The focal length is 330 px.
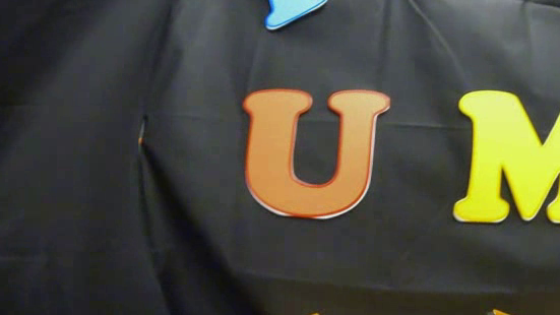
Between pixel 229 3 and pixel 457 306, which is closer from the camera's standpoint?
pixel 457 306

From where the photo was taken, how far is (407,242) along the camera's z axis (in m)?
0.599

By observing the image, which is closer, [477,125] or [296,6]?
[477,125]

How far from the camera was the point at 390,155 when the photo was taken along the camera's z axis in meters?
0.623

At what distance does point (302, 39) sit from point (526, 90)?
0.542 metres

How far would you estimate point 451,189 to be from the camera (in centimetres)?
56.9

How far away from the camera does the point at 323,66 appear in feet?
2.372

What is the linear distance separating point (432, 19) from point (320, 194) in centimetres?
51.8

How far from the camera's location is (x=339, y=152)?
67.6 centimetres

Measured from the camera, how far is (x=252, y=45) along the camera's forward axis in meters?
0.796

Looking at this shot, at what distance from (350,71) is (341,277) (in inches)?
20.50

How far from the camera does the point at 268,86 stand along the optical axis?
0.772m

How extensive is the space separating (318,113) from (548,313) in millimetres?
760

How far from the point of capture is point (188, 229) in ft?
2.569

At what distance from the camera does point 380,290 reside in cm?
61.7

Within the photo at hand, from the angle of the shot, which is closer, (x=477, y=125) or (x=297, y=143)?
(x=477, y=125)

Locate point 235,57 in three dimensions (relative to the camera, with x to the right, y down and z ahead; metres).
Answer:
(-0.133, -0.283, 0.794)

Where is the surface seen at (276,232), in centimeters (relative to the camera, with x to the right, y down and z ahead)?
(-1.3, 18.4, 70.3)

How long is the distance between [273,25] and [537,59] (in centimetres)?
65.6

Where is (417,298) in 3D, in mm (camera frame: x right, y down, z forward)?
(273, 348, 585)

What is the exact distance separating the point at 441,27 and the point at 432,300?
0.701 metres
